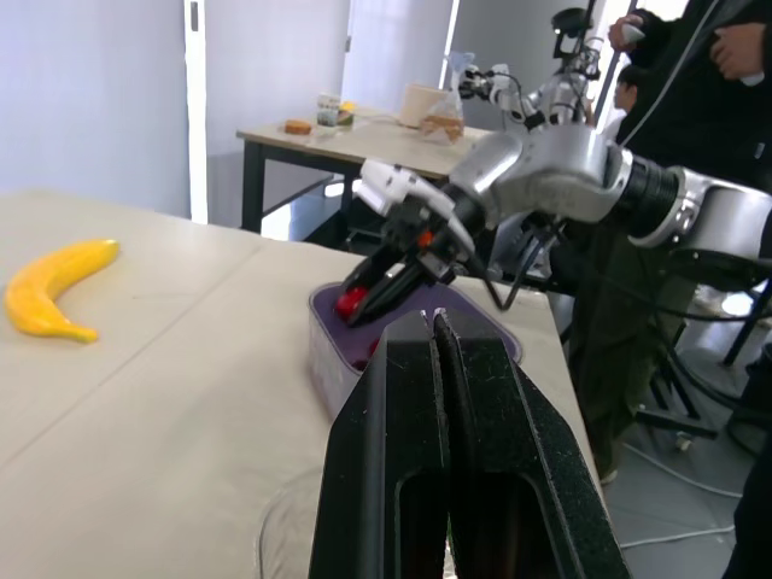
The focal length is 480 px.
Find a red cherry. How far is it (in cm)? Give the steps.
Location: (346, 304)
Endpoints: (339, 315), (358, 287)
Span in pixels = sqrt((358 - 339)**2 + (315 - 287)**2) = 34 px
Physical span ~ 2.5 cm
Depth = focal length * physical span / span in pixels = 480 * 2.5 / 34 = 35.3 cm
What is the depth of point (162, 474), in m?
0.299
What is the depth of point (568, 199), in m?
0.348
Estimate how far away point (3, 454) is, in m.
0.296
